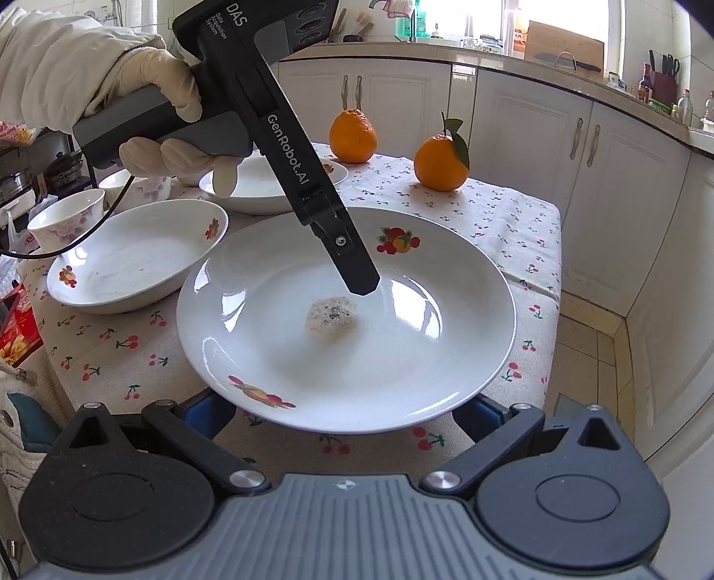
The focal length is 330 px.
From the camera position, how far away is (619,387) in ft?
2.605

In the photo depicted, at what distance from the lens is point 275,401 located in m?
0.122

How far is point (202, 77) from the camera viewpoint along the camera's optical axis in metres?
0.145

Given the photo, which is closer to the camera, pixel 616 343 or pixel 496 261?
pixel 496 261

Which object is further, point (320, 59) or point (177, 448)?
point (320, 59)

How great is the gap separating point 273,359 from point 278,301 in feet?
0.135

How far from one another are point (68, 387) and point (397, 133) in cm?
120.9

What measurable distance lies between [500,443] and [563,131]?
3.610 feet

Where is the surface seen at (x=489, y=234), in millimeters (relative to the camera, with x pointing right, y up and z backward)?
(158, 80, -339)

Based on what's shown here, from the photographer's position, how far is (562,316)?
1081 millimetres

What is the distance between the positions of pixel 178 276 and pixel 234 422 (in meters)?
0.113

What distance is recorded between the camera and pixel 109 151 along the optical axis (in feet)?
0.520

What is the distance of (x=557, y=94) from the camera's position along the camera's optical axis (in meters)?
0.701

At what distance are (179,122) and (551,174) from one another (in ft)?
3.554

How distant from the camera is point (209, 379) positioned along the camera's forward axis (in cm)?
10.8

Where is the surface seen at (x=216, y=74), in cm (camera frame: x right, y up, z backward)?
(-7.1, 12.7, -13.9)

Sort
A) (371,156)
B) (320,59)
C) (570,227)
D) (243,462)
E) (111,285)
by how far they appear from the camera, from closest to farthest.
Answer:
(243,462) < (111,285) < (371,156) < (570,227) < (320,59)

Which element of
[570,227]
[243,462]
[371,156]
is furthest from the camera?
[570,227]

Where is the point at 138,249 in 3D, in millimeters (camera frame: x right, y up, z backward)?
(-211, 58, -287)

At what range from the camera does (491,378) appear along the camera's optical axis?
0.113 meters

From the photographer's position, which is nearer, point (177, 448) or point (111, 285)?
point (177, 448)

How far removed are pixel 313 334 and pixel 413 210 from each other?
267 mm

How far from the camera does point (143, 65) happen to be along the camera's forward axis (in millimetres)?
131
